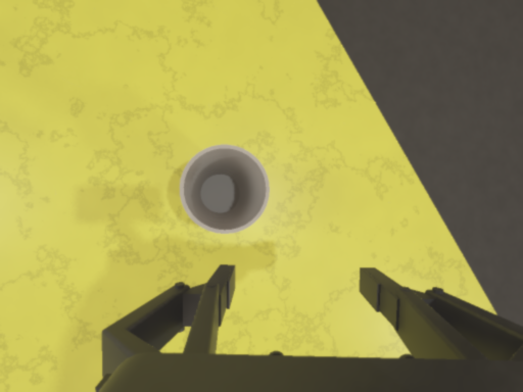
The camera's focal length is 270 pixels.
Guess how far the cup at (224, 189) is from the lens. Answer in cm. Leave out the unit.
30.0

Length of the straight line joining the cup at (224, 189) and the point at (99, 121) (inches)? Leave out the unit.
5.9

